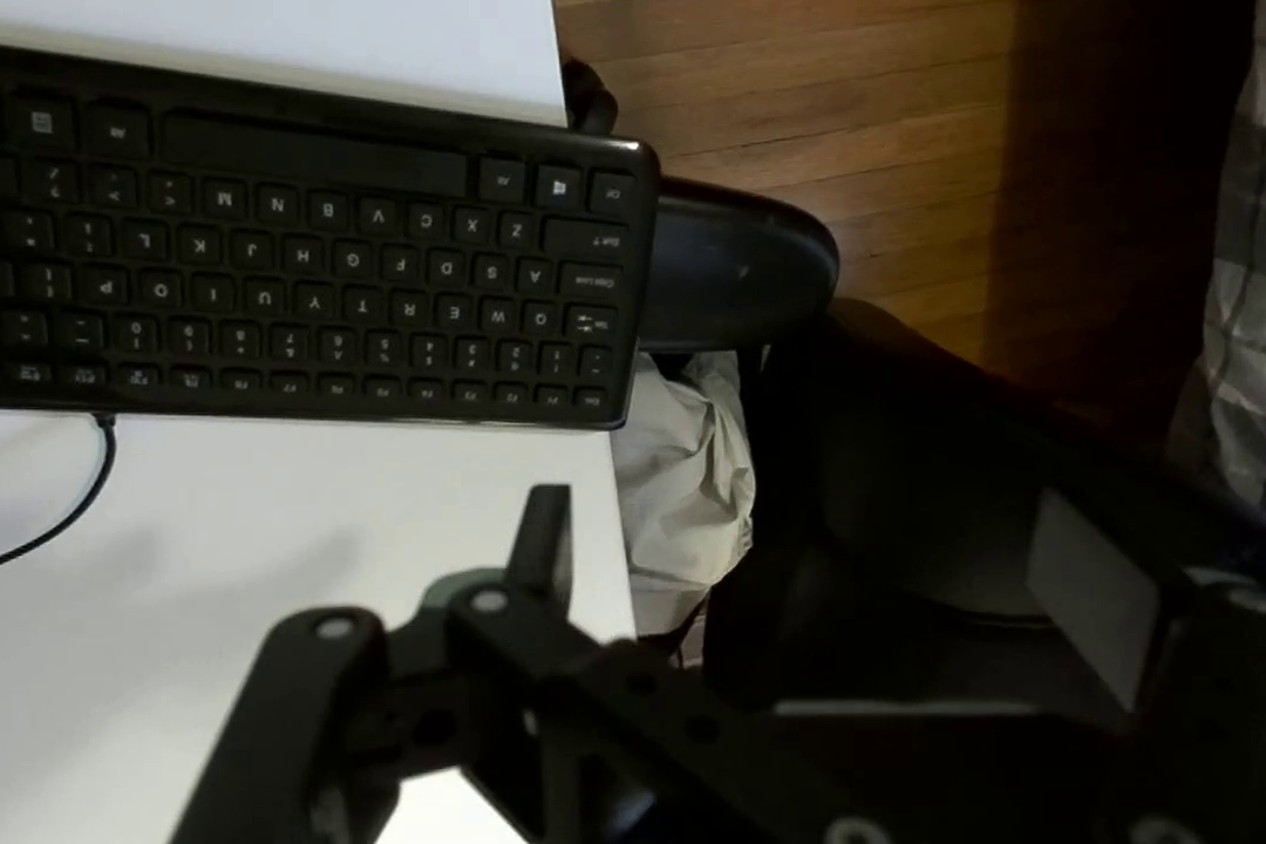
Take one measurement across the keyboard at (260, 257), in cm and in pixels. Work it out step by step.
Actual span ≈ 13.4 cm
Edges: (253, 415), (269, 87)
Apparent span = sqrt((269 - 253)^2 + (415 - 87)^2) = 328 px
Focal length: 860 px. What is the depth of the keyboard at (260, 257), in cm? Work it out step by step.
Depth = focal length * actual span / apparent span = 860 * 13.4 / 328 = 35.1 cm
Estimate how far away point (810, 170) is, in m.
1.193
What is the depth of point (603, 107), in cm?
99.9
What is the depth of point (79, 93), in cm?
31.0
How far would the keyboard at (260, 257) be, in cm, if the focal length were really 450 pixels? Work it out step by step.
Depth = focal length * actual span / apparent span = 450 * 13.4 / 328 = 18.4 cm
